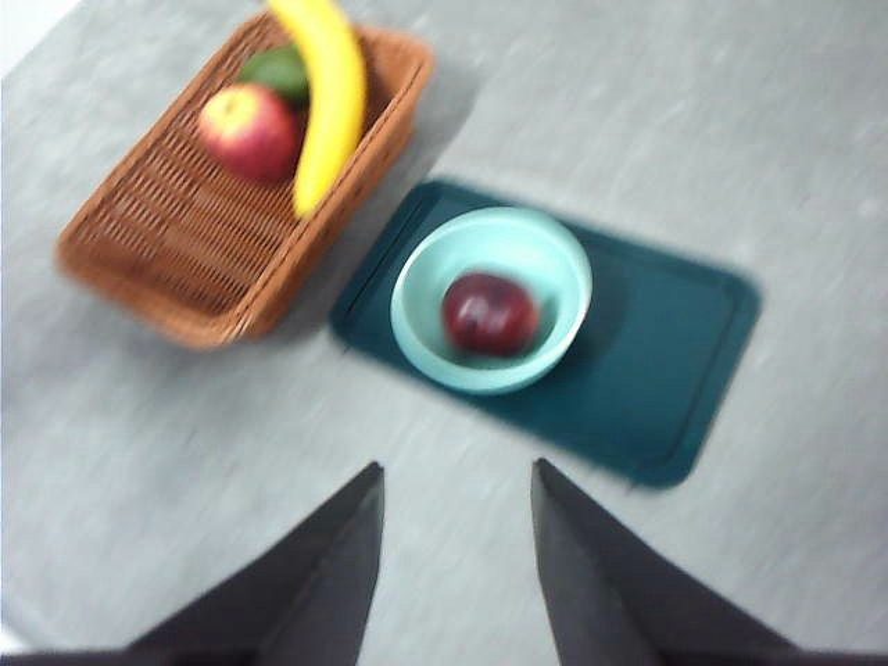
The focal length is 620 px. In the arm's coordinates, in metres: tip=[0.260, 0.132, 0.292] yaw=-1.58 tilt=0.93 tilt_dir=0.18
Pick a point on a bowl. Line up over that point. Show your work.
Bowl: pixel (416, 299)
Where the gripper would land: (569, 627)
Error right in the image: about -0.079 m
Error up in the image: about 0.190 m
Image right, in the arm's axes = (cos(yaw), sin(yaw)) = (cos(-1.58), sin(-1.58)) = (-0.009, -1.000)
Image up, in the arm's axes = (-sin(yaw), cos(yaw)) = (1.000, -0.009)
Move = error right * image right + error up * image up = -0.079 * (-0.009, -1.000) + 0.190 * (1.000, -0.009) = (0.191, 0.077) m
Goal = tip + move = (0.260, 0.132) + (0.191, 0.077) = (0.451, 0.209) m
Distance to move = sqrt(0.191^2 + 0.077^2) = 0.206 m
Already lined up (within 0.02 m)? 0.206 >= 0.02, so no
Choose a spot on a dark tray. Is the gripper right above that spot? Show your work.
Dark tray: pixel (668, 361)
Where the gripper would land: (569, 627)
Error right in the image: about 0.076 m
Error up in the image: about 0.152 m
Image right, in the arm's axes = (cos(yaw), sin(yaw)) = (cos(-1.58), sin(-1.58)) = (-0.009, -1.000)
Image up, in the arm's axes = (-sin(yaw), cos(yaw)) = (1.000, -0.009)
Move = error right * image right + error up * image up = 0.076 * (-0.009, -1.000) + 0.152 * (1.000, -0.009) = (0.151, -0.077) m
Goal = tip + move = (0.260, 0.132) + (0.151, -0.077) = (0.411, 0.055) m
Distance to move = sqrt(0.151^2 + (-0.077)^2) = 0.169 m
Lined up (within 0.02 m)? 0.169 >= 0.02, so no
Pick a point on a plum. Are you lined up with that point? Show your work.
Plum: pixel (489, 314)
Where the gripper would land: (569, 627)
Error right in the image: about -0.029 m
Error up in the image: about 0.165 m
Image right, in the arm's axes = (cos(yaw), sin(yaw)) = (cos(-1.58), sin(-1.58)) = (-0.009, -1.000)
Image up, in the arm's axes = (-sin(yaw), cos(yaw)) = (1.000, -0.009)
Move = error right * image right + error up * image up = -0.029 * (-0.009, -1.000) + 0.165 * (1.000, -0.009) = (0.165, 0.028) m
Goal = tip + move = (0.260, 0.132) + (0.165, 0.028) = (0.425, 0.160) m
Distance to move = sqrt(0.165^2 + 0.028^2) = 0.167 m
Lined up (within 0.02 m)? 0.167 >= 0.02, so no
